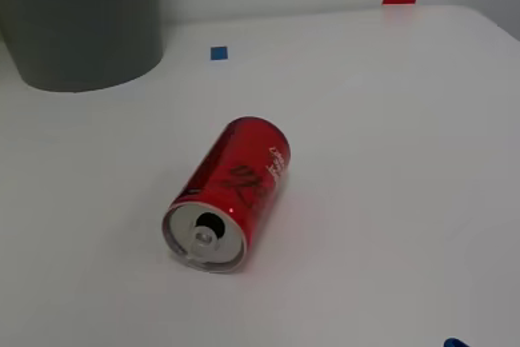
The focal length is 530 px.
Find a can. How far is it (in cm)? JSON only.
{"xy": [230, 192], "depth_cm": 29.9}
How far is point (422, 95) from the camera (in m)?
0.486
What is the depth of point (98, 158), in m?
0.423
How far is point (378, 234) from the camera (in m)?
0.337
